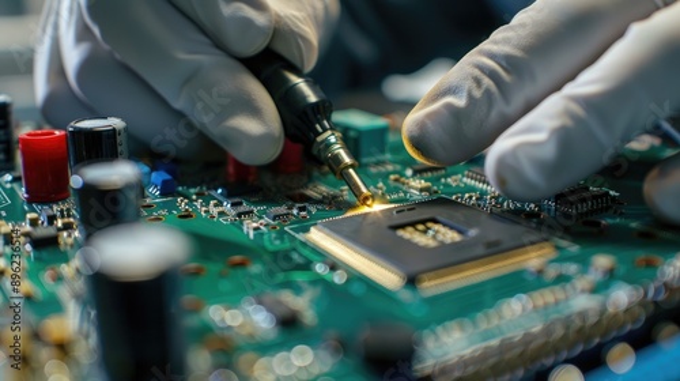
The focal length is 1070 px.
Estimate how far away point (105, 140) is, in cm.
29.1
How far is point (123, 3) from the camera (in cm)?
32.5
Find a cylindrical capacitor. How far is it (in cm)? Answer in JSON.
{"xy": [106, 193], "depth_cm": 24.0}
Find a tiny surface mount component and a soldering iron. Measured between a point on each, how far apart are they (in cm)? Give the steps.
Tiny surface mount component: pixel (581, 202), depth ≈ 28.7 cm
Soldering iron: pixel (308, 116), depth ≈ 31.1 cm
Difference across the image ≈ 7.8 cm
Depth difference = 31.1 - 28.7 = 2.4 cm
Straight-line distance = √(difference across the image² + depth difference²) = √(7.8² + 2.4²) = 8.2 cm
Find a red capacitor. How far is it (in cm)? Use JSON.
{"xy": [44, 165], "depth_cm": 30.5}
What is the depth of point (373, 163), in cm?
34.4
